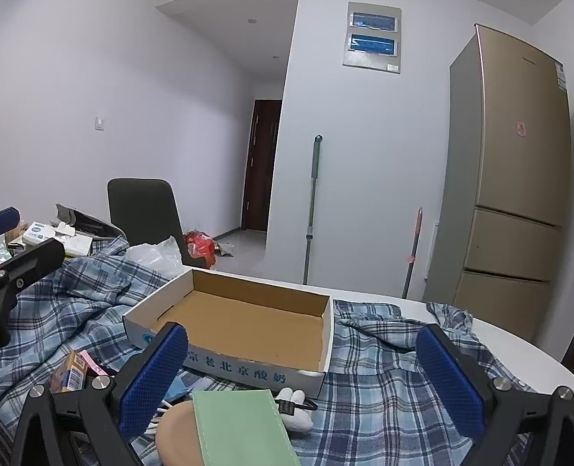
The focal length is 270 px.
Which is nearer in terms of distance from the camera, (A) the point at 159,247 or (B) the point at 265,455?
(B) the point at 265,455

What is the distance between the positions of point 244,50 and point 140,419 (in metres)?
3.588

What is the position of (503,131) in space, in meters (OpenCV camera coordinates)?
(0.835, -0.413, 0.750)

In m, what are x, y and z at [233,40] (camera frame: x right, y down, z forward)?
(-0.626, -2.191, 2.473)

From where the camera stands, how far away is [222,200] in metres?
3.729

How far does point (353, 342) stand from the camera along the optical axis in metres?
0.358

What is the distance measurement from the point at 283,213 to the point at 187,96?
1913 mm

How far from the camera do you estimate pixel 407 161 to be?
4.363 feet

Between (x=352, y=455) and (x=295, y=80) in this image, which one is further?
(x=295, y=80)

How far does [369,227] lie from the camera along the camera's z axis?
143.2 centimetres

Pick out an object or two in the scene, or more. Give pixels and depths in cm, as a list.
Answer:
- plaid cloth (389, 415): 20.9 cm

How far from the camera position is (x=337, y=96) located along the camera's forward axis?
1363 mm

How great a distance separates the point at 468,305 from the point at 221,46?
343.3 centimetres

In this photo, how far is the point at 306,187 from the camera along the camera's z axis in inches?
58.47

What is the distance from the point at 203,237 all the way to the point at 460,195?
2.254 m

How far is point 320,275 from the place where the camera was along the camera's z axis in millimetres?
1532

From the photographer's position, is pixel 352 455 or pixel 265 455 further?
pixel 352 455

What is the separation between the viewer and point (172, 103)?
225.1 cm
